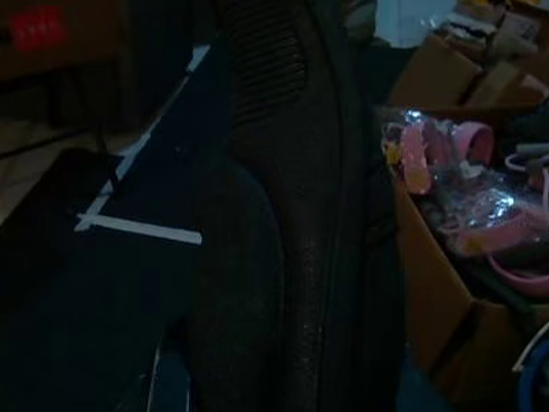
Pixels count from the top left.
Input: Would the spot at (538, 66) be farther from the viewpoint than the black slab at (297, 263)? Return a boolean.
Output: true
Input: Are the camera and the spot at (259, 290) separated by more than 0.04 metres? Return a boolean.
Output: true
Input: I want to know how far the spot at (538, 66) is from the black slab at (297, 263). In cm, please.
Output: They're about 150 centimetres apart.
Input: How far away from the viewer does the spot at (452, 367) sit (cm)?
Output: Around 80 centimetres.
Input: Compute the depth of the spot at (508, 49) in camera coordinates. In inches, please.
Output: The camera is 55 inches from the spot at (508, 49).
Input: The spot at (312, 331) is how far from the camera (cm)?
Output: That's 7 centimetres.
